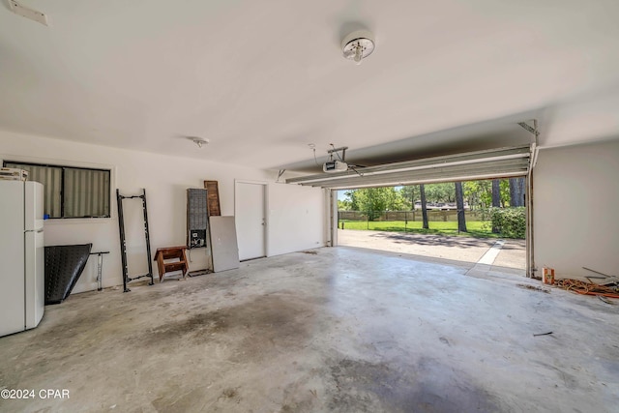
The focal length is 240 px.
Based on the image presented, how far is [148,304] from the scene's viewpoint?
3391 mm

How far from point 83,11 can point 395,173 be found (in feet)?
16.3

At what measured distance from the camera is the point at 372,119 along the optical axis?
3010 mm

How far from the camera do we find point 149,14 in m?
1.41

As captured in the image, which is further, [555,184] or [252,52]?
[555,184]

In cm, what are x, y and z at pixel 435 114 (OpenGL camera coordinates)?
(152, 110, -283)

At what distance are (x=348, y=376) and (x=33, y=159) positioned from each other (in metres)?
5.24

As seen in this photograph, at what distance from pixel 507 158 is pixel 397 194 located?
17.8 m

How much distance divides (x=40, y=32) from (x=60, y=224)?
3469 millimetres

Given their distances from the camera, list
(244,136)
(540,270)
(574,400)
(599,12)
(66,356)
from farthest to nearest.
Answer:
(540,270) → (244,136) → (66,356) → (574,400) → (599,12)

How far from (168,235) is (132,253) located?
671 mm

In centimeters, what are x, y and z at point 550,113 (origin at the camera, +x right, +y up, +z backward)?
(281, 108, -274)

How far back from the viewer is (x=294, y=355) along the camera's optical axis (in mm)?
2170

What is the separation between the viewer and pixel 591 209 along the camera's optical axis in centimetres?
402

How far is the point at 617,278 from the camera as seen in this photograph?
3857 millimetres

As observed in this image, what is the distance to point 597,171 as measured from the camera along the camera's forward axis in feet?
13.0

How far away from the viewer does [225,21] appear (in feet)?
4.82

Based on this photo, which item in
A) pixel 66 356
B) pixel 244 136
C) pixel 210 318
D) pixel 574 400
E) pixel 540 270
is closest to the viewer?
pixel 574 400

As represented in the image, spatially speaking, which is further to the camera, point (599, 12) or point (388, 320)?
point (388, 320)

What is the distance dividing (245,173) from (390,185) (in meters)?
3.98

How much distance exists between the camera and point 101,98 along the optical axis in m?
2.41

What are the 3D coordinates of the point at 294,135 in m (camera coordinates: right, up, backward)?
(-0.23, 1.10, -3.65)

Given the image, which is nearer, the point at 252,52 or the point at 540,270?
the point at 252,52
